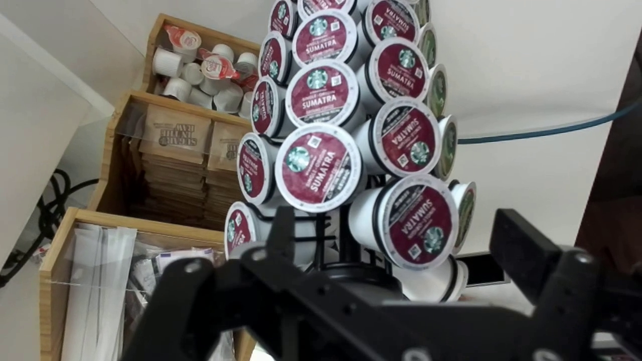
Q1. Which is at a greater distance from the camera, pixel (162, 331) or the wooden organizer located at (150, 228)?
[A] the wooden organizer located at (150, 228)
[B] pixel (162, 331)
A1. A

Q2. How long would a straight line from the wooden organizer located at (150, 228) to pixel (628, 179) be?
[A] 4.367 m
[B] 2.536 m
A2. B

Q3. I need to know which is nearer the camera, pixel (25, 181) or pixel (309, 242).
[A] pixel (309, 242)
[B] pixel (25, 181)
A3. A

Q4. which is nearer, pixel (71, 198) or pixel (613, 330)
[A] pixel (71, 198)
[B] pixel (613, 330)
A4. B

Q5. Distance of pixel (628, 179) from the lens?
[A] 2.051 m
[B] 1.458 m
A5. A

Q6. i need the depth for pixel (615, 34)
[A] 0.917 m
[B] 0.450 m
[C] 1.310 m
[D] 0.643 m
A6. B

